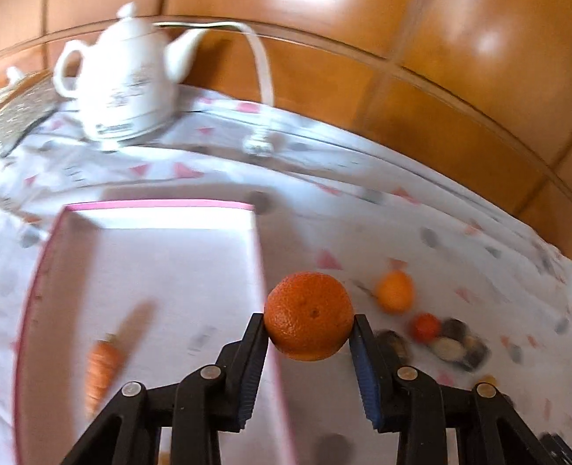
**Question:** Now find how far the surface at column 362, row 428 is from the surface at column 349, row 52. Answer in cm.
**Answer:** 44.5

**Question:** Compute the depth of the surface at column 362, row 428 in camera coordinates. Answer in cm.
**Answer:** 15.6

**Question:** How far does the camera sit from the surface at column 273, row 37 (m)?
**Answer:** 0.325

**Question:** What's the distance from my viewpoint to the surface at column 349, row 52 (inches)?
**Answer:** 12.7

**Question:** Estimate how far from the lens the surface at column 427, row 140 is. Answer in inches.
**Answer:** 15.2

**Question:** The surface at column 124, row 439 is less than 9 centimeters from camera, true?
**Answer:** yep

